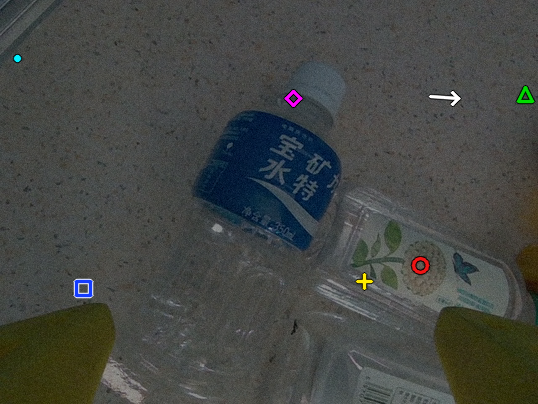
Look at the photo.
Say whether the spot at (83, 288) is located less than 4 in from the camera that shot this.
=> No.
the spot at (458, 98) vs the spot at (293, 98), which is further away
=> spot at (458, 98)
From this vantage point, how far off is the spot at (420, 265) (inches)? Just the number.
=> 5.8
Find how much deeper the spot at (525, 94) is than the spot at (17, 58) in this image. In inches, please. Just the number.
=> 1.8
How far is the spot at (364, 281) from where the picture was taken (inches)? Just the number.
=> 5.7
